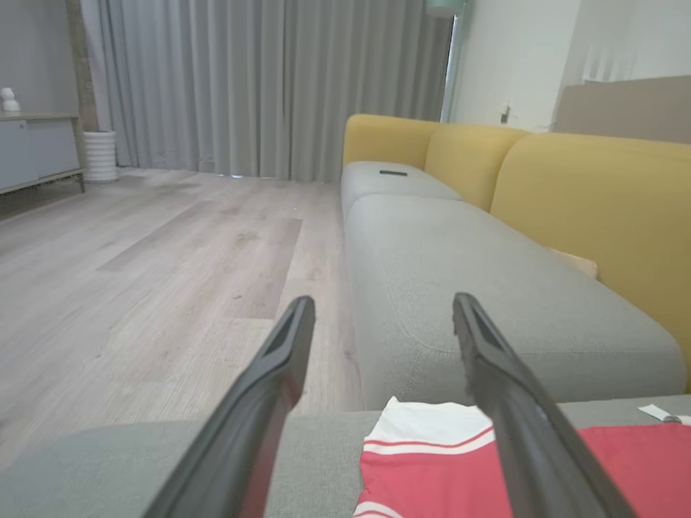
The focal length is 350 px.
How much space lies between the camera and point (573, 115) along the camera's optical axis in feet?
4.820

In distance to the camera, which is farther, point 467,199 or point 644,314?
point 467,199

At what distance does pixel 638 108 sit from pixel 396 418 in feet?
4.601

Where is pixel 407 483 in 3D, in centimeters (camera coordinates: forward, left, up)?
(26.6, -4.9, -17.9)

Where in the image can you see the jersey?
(640, 467)

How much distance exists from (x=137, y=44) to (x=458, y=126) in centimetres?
287.6

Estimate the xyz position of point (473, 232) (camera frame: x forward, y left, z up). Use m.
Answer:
(0.999, -0.375, 0.077)

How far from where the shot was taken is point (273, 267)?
157.3cm

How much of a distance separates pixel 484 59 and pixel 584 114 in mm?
1360

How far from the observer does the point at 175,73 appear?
10.761 ft

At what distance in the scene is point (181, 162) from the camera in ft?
11.641

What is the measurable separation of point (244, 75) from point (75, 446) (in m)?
3.538

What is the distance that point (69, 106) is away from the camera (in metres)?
2.831

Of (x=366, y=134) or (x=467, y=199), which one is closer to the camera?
(x=467, y=199)

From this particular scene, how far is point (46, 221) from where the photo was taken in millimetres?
1935

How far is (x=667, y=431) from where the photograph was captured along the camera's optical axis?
31.7cm

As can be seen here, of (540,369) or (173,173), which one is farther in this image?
(173,173)

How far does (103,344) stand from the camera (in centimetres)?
101.5
